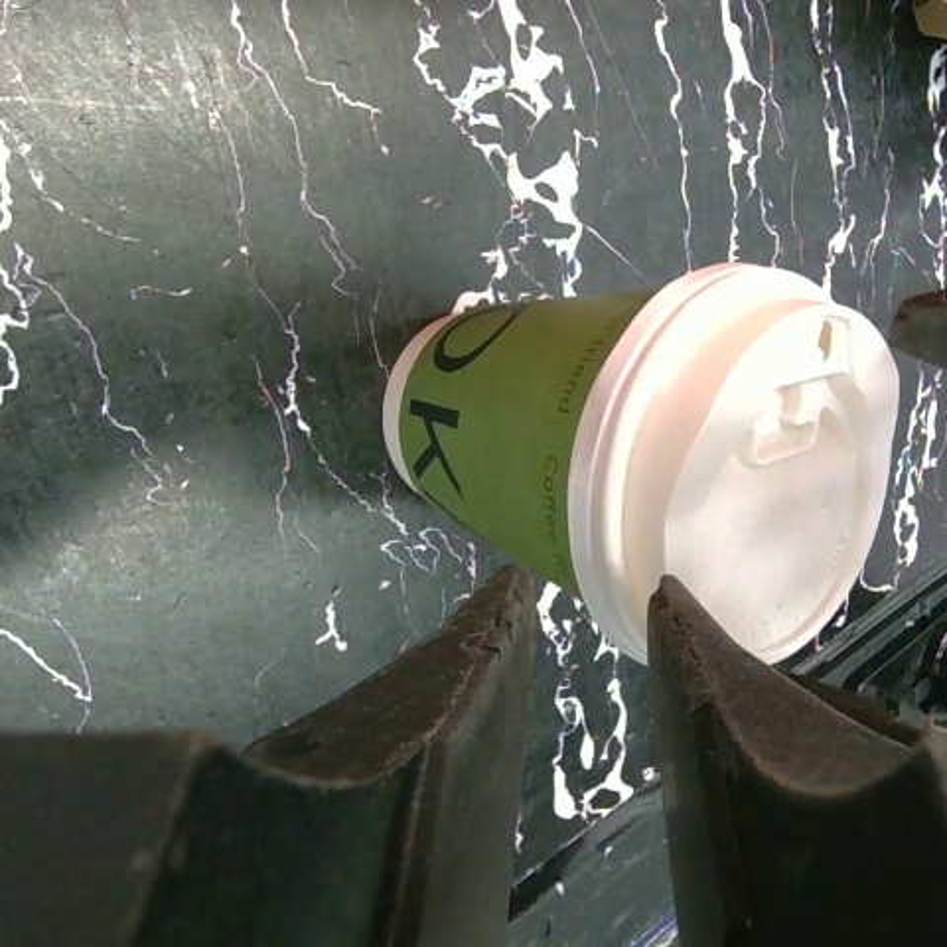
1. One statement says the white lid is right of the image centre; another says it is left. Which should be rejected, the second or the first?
the second
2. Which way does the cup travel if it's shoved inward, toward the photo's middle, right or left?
left
